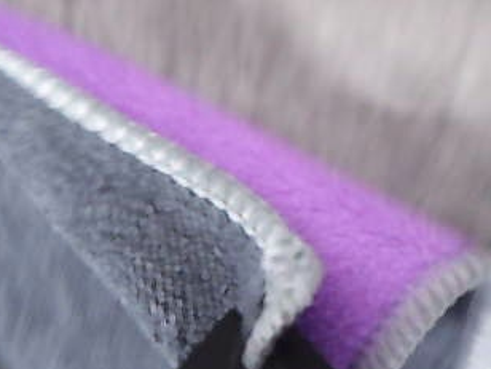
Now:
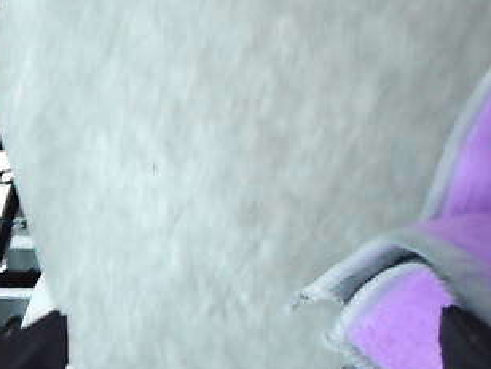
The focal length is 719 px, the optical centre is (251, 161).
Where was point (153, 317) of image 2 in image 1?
out of view
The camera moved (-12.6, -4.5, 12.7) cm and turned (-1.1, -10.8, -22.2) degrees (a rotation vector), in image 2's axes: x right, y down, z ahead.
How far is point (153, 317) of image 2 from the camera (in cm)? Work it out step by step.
Match in image 1: out of view, so can't triangulate
Estimated depth ≈ 36.3 cm
